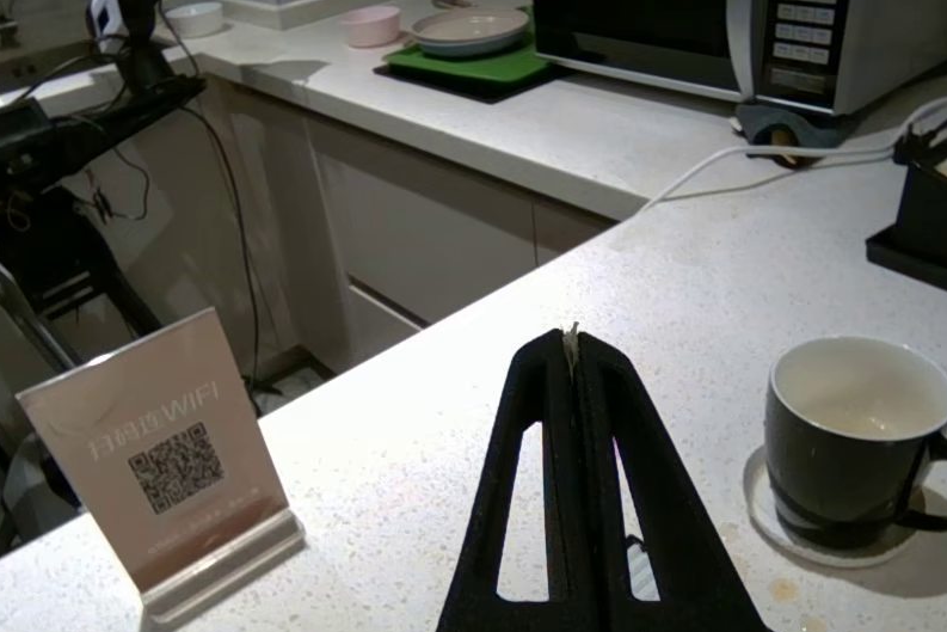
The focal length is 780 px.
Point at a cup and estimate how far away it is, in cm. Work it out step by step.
Pixel: (860, 394)
Opposite edges: (853, 337), (891, 524)
Size in pixels = sqrt((891 - 853)^2 + (524 - 337)^2) = 191 px
True size ≈ 10.5 cm
Depth = focal length * true size / size in pixels = 780 * 10.5 / 191 = 42.9 cm
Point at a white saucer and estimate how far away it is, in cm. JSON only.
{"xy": [849, 559], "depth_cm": 43.4}
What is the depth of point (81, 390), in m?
0.377
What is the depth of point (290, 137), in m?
1.429
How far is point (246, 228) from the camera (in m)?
1.743
